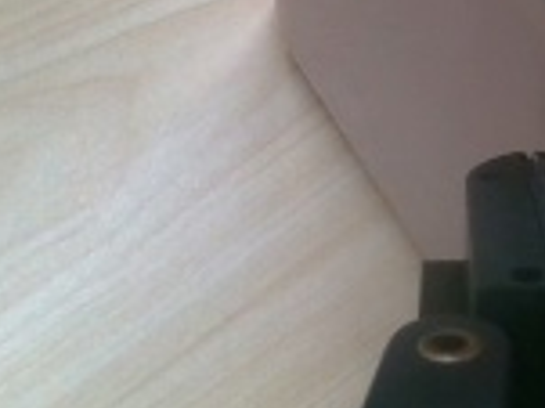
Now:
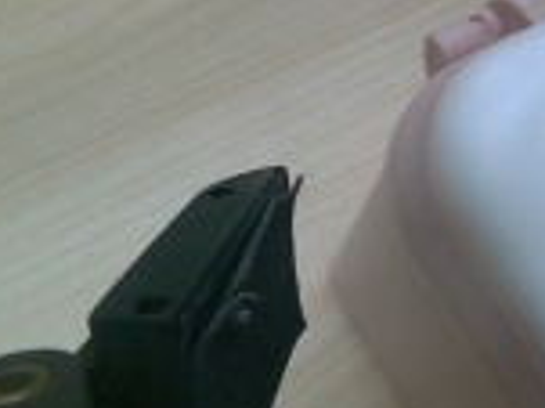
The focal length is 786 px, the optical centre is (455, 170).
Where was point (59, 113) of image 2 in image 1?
out of view
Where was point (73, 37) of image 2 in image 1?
out of view
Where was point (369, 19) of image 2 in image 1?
out of view
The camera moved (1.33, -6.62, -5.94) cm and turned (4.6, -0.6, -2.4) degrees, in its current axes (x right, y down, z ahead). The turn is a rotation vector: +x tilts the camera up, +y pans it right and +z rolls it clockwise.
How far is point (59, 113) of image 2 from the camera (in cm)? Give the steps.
Same point in image 1: out of view, so can't triangulate
Estimated depth ≈ 26.2 cm
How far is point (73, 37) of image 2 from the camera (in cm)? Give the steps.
Same point in image 1: out of view, so can't triangulate
Estimated depth ≈ 27.1 cm
